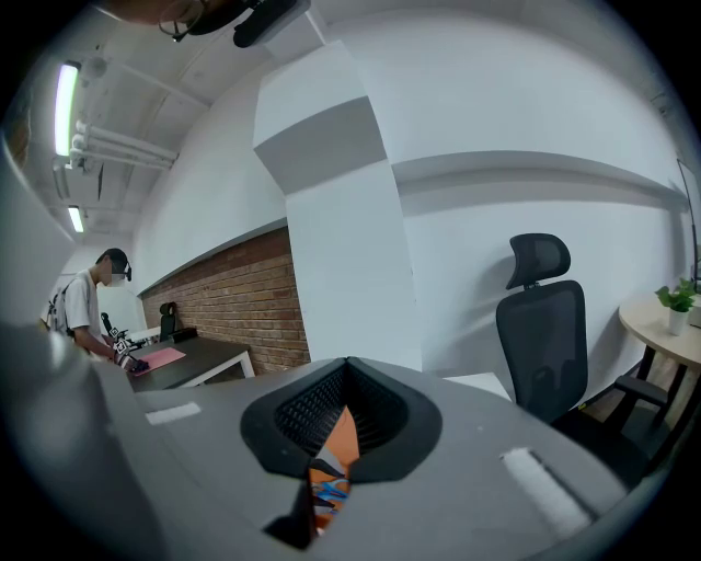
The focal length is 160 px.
Of the spot at pixel column 230, row 276 and the spot at pixel column 480, row 260, the lower depth value goes to the spot at pixel column 480, row 260.
In this image, the depth of the spot at pixel column 254, row 262 is roughly 0.92 m.
Relative to the camera, the spot at pixel column 333, row 168 sits at a depth of 0.50 m.
By my estimate, the spot at pixel column 231, row 304 is 1.04 m from the camera.
In this image, the depth of the spot at pixel column 324, row 167 is roughly 0.50 m.
From the lens, the spot at pixel column 363, row 336 is about 0.55 m away.
The estimated distance from the spot at pixel column 324, row 167 to the spot at pixel column 254, row 262 is 0.71 m.
The actual distance between the spot at pixel column 230, row 276 and the spot at pixel column 480, row 260 is close to 1.43 m.
